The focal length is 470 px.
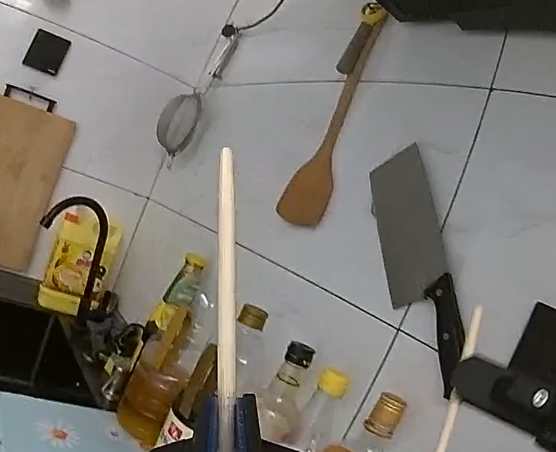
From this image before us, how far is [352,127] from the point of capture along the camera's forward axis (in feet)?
2.151

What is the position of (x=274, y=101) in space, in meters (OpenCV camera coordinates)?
(-0.004, -0.227, 0.833)

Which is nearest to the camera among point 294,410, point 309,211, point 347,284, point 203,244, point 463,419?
point 463,419

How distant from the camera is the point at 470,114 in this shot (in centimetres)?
50.9

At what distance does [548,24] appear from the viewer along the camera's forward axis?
436mm

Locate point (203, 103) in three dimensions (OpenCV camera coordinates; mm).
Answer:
(-167, -287, 1059)

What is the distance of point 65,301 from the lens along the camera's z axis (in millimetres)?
973

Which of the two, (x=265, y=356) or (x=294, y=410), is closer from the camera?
(x=294, y=410)

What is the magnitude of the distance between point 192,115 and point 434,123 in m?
0.576

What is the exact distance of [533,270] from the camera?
0.397 metres

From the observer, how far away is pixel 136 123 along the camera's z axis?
1.066m

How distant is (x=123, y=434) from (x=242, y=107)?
639 millimetres

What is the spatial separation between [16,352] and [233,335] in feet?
3.275

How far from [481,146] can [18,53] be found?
3.023 ft

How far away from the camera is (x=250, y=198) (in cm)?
78.6

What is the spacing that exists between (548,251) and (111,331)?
78.5cm

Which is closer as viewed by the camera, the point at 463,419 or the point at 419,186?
the point at 463,419

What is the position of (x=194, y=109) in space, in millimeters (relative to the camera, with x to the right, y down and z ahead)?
(-174, -252, 977)

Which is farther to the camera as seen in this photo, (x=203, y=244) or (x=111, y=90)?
(x=111, y=90)

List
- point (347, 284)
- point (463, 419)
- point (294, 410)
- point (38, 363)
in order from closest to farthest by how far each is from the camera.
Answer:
point (463, 419) < point (294, 410) < point (347, 284) < point (38, 363)

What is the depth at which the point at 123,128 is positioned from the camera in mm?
1051

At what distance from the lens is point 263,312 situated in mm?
575

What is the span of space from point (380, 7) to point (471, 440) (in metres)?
0.602
